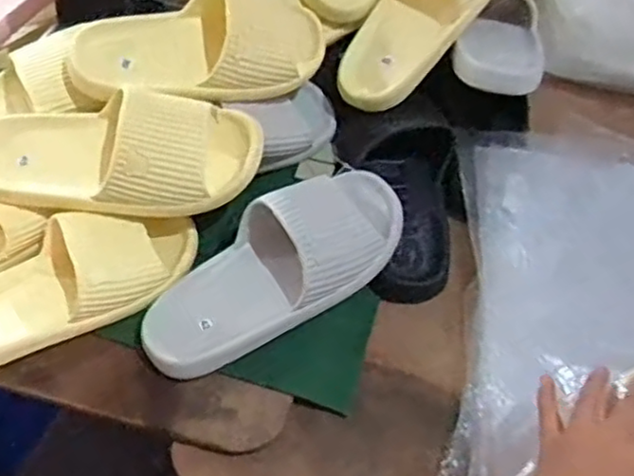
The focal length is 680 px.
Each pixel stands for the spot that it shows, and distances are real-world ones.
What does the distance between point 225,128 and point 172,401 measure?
0.256 metres

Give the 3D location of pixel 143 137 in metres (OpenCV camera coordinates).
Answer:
(-0.149, -0.086, 0.583)

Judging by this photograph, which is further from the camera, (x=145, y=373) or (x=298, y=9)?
(x=298, y=9)

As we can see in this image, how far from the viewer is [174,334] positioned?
1.895 ft

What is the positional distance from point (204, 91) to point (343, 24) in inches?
7.05

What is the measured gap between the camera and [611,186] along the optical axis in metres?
0.693

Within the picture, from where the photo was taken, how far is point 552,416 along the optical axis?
49.0 cm

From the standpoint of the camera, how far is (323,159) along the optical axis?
0.729m

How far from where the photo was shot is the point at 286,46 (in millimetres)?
667

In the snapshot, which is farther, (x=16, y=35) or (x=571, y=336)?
(x=16, y=35)

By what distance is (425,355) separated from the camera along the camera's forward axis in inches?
24.35

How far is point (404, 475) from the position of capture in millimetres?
565

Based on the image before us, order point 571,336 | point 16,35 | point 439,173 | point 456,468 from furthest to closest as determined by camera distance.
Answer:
point 16,35, point 439,173, point 571,336, point 456,468

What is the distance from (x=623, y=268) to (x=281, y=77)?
366 mm

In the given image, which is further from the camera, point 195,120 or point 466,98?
point 466,98

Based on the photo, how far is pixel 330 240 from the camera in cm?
60.0

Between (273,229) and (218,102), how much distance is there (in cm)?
14.0

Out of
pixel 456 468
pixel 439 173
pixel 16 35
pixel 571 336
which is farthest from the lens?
pixel 16 35

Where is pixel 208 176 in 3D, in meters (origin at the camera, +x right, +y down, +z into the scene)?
(-0.100, -0.056, 0.631)

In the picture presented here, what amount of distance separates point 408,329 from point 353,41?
30.4cm

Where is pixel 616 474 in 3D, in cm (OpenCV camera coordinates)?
(18.5, 14.7, 43.2)

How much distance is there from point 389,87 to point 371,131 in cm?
4.6

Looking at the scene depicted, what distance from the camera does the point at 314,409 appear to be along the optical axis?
0.583m
